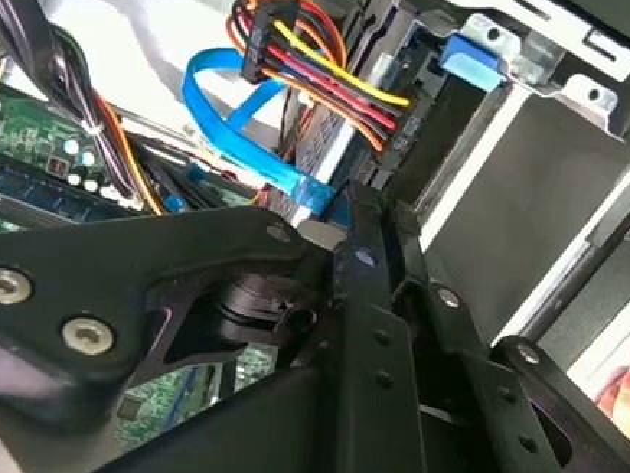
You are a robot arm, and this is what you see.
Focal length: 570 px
Operator: how far away is the surface at (237, 323) from the surface at (330, 94)
No need to be exact. Don't use digits.
Robot: Eight centimetres.
Operator: From the camera, how far is the surface at (330, 94)? No need to be exact. Don't use digits.
Robot: Sixteen centimetres.
Operator: What's the range from the camera to the surface at (353, 81)? No need to be exact. Don't use digits.
Robot: Sixteen centimetres.
